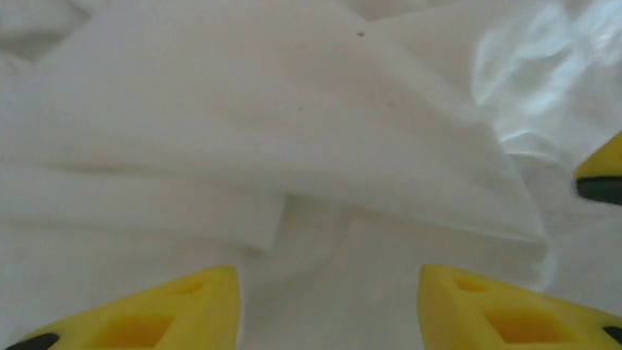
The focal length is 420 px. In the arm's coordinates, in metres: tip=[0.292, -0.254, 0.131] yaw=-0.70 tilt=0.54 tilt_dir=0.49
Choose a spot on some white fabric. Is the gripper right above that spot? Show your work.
White fabric: at (279, 74)
Going straight down, the gripper lands at: (278, 213)
Offset right in the image ≈ -0.007 m
Offset up in the image ≈ 0.055 m
Image right, in the arm's axes = (cos(yaw), sin(yaw)) = (cos(-0.70), sin(-0.70)) = (0.765, -0.644)
Image up, in the arm's axes = (-sin(yaw), cos(yaw)) = (0.644, 0.765)
Move = offset right × image right + offset up × image up = -0.007 × (0.765, -0.644) + 0.055 × (0.644, 0.765) = (0.030, 0.047) m
Goal = tip + move = (0.292, -0.254) + (0.030, 0.047) = (0.322, -0.207) m
Length of the move = √(0.030² + 0.047²) = 0.056 m
Lined up (within 0.02 m)? 0.056 ≥ 0.02, so no
